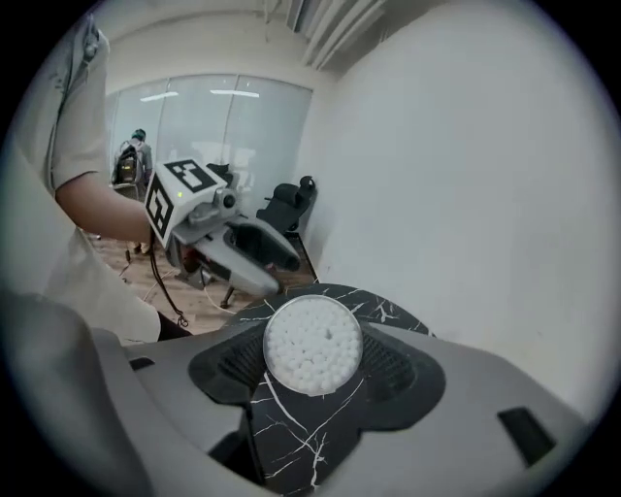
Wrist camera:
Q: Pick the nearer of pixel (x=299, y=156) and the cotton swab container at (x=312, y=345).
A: the cotton swab container at (x=312, y=345)
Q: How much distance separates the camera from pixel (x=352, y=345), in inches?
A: 2.9 inches
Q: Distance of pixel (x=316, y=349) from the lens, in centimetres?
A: 7.2 centimetres
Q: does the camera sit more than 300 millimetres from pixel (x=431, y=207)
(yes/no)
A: yes
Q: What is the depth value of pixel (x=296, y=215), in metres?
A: 1.277 metres
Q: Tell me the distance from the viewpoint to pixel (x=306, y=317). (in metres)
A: 0.084 metres
